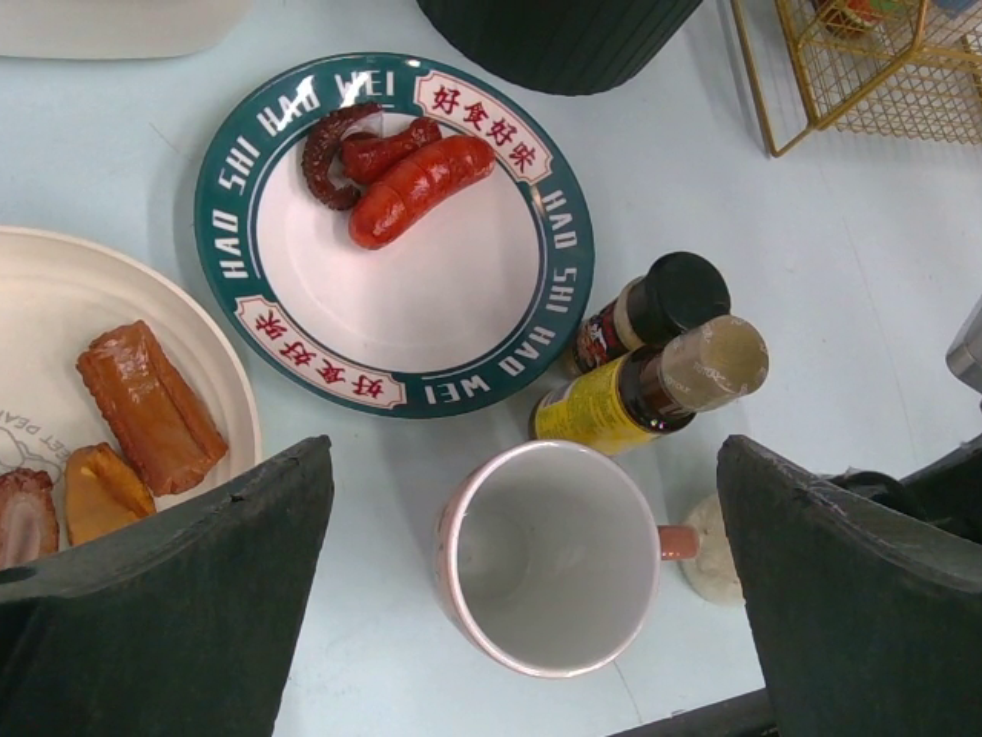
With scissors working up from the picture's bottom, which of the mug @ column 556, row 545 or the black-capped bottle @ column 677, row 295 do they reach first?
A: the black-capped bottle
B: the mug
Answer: B
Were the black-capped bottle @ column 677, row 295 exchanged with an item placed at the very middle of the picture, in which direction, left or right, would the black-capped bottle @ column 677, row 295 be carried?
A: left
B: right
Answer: A
